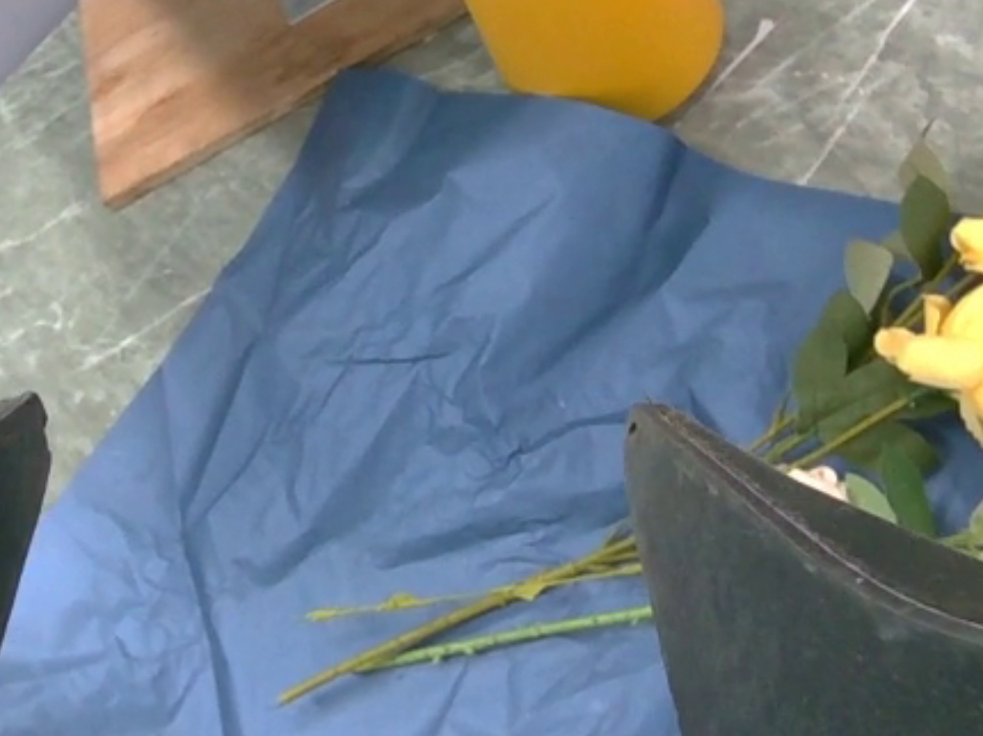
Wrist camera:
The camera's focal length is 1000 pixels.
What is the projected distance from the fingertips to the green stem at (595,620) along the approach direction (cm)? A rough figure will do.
9 cm
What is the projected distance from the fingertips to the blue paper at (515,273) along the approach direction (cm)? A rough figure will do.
25 cm
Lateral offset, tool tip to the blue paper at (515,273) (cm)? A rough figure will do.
8 cm to the right
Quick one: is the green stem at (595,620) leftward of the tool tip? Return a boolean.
False
